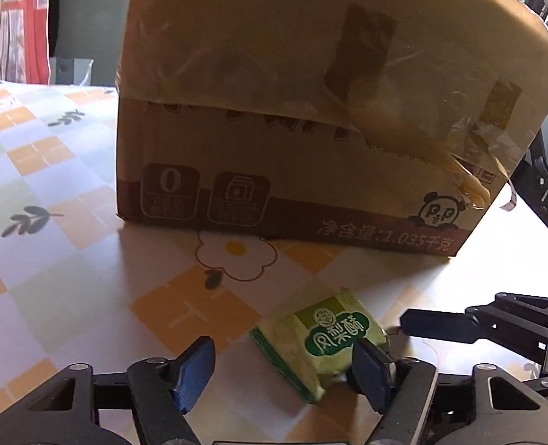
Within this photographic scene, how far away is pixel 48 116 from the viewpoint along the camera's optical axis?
324 mm

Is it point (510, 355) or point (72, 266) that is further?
point (510, 355)

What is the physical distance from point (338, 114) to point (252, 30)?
67mm

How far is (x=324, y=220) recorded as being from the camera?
24.8cm

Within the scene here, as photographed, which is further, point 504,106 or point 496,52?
point 504,106

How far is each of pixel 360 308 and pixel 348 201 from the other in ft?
0.24

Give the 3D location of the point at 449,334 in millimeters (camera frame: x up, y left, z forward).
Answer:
(-68, -110, 195)

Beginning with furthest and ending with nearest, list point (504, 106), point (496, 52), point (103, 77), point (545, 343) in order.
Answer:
point (103, 77)
point (504, 106)
point (496, 52)
point (545, 343)

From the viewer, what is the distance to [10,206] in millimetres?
215

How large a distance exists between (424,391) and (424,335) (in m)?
0.15

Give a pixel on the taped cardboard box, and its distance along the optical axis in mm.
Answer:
[289, 82], 175 mm

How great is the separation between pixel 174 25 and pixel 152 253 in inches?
5.45

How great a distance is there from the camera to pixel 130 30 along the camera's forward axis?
150 millimetres

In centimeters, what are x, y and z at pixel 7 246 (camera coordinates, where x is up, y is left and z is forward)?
(-1.0, 17.8, 18.8)

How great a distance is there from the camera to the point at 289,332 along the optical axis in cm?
18.6

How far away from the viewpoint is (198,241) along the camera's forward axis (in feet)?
0.78

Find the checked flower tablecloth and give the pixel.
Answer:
(6, 205)

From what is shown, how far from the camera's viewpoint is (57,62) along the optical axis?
884 millimetres

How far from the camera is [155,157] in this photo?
0.647ft
